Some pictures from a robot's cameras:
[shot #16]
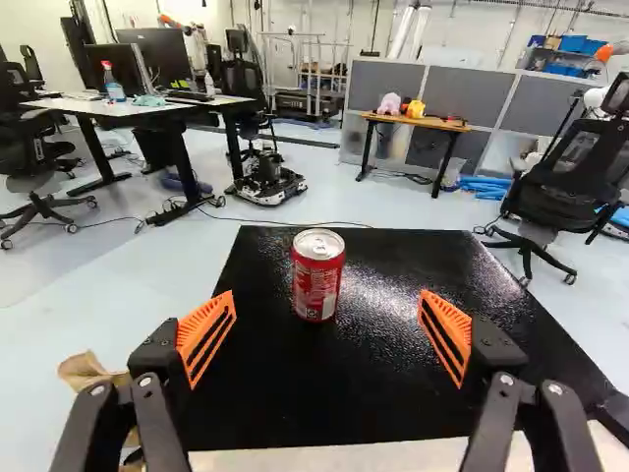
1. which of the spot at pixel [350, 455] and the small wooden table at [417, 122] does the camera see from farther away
The small wooden table at [417, 122]
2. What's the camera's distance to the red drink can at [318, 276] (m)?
0.25 meters
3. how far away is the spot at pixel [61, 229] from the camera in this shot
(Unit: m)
1.69 meters
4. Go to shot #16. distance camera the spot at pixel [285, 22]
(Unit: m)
5.80 meters
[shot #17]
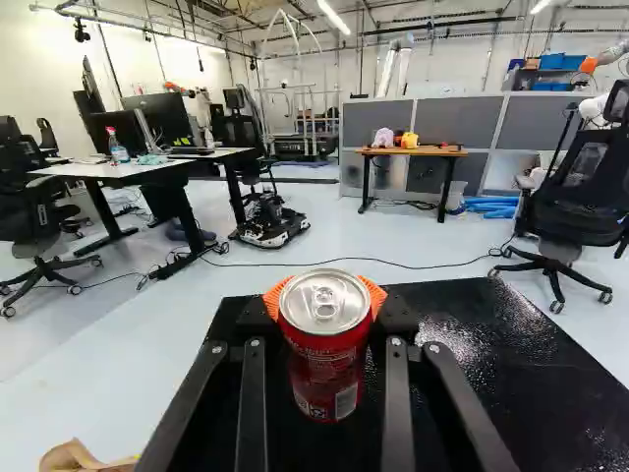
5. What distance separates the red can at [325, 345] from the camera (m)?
0.13 meters
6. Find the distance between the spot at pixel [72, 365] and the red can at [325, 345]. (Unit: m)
1.72 meters
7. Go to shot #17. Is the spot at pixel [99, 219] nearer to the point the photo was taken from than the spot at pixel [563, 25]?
Yes
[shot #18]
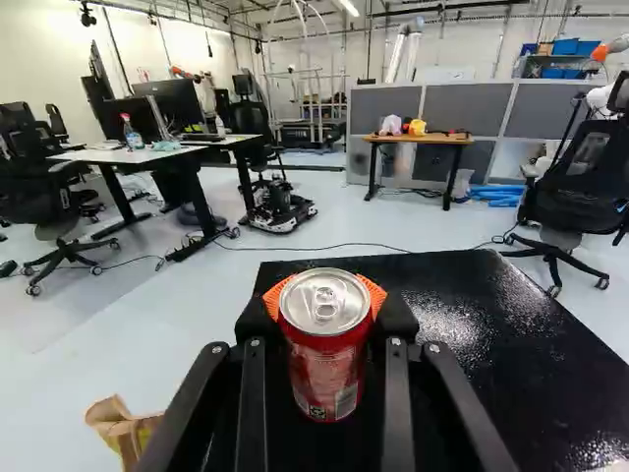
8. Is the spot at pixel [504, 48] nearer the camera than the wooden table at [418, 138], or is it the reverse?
The wooden table at [418, 138]
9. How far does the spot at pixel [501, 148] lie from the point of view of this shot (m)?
2.61 meters
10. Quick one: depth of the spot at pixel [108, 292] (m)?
1.57 meters
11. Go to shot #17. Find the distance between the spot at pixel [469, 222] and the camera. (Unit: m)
2.50 meters
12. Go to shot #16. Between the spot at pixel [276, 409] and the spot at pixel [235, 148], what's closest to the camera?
The spot at pixel [276, 409]
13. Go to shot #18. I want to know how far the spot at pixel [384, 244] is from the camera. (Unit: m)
2.01 meters
